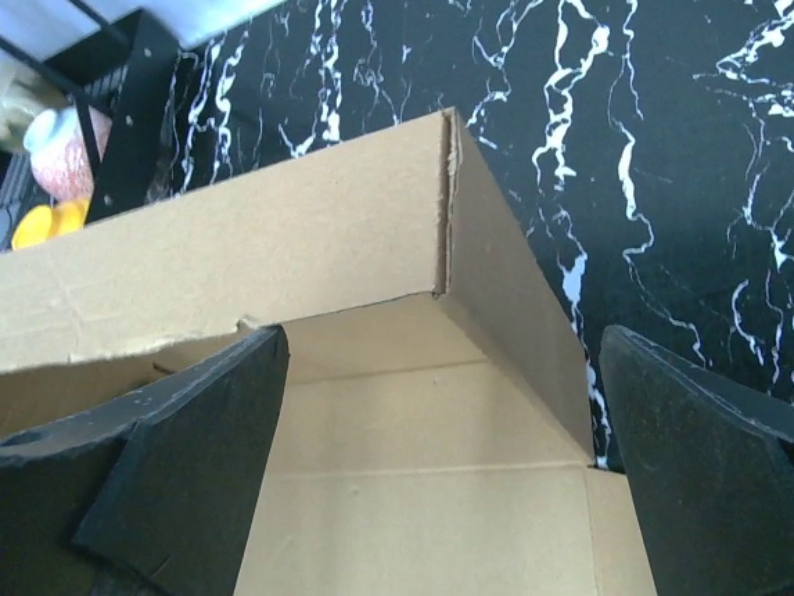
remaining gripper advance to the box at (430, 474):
2.7 centimetres
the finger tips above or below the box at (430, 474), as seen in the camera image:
above
